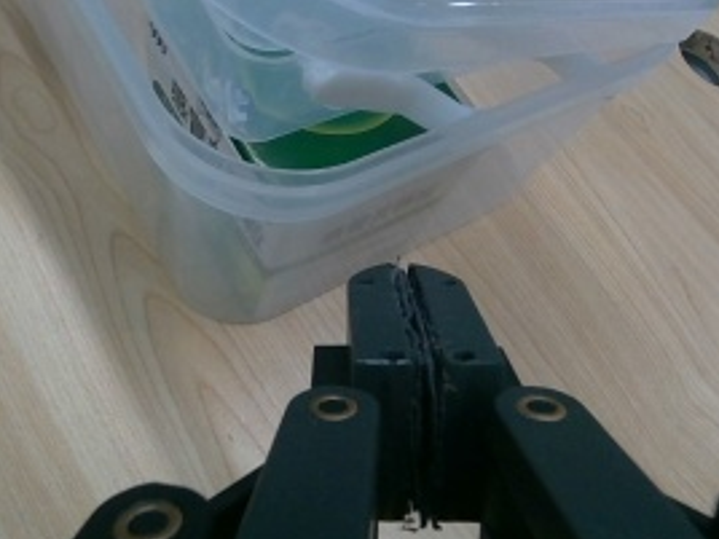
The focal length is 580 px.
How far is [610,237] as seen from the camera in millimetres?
289

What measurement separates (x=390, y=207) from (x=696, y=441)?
0.18 meters

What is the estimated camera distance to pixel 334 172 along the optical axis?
13.9cm

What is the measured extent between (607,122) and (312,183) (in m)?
0.25

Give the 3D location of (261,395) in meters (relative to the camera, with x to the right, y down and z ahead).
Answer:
(-0.035, 0.045, 0.207)

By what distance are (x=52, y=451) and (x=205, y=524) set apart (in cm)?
15.1

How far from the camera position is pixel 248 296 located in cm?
19.4

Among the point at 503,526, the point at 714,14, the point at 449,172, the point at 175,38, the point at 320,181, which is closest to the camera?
the point at 503,526

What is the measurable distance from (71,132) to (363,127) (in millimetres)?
129

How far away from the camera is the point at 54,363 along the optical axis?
19.1cm

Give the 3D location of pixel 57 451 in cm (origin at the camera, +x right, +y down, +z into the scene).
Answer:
(-9.5, 5.8, 18.0)

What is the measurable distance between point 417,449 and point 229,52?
0.12 m

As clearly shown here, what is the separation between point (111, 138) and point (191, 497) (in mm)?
195

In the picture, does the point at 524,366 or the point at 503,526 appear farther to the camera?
the point at 524,366

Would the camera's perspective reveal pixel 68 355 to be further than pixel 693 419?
No

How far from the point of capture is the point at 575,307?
0.866 ft

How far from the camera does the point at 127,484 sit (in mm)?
182

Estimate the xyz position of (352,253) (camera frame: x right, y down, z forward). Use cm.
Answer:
(-0.2, -0.6, 20.8)

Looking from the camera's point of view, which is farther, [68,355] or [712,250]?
[712,250]

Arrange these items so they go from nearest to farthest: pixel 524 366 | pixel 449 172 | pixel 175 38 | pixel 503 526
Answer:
pixel 503 526 < pixel 175 38 < pixel 449 172 < pixel 524 366

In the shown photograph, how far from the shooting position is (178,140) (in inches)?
5.05

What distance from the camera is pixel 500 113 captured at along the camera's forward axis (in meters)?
0.16

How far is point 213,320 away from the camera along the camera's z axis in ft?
0.70
